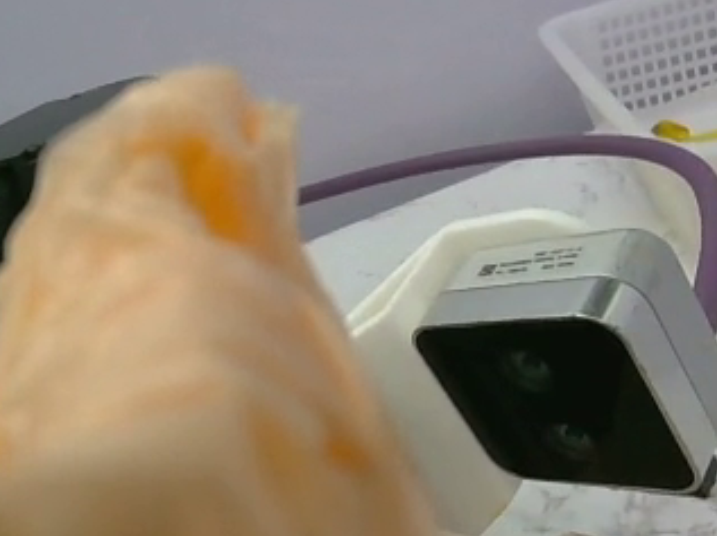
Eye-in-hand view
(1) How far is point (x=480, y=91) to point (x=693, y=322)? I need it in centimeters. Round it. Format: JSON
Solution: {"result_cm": 73}
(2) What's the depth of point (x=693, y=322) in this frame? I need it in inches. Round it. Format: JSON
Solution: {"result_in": 6}
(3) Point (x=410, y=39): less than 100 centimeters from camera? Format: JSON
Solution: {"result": true}
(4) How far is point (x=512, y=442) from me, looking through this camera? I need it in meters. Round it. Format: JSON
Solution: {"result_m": 0.17}
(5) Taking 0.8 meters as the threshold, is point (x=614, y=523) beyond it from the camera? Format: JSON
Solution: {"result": false}
